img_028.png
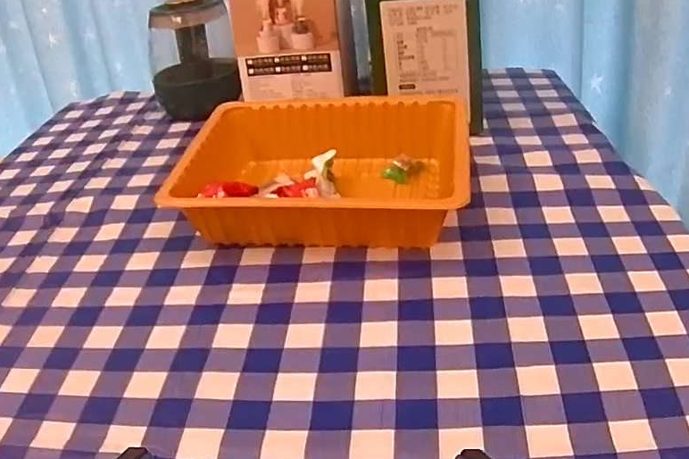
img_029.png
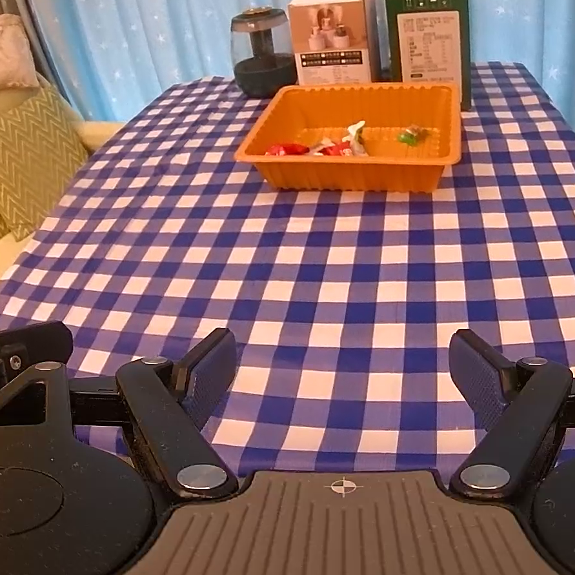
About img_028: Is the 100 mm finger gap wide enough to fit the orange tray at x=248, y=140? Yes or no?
No.
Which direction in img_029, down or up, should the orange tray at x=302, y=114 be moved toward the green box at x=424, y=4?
Up.
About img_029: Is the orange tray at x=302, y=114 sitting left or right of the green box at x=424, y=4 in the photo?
Left.
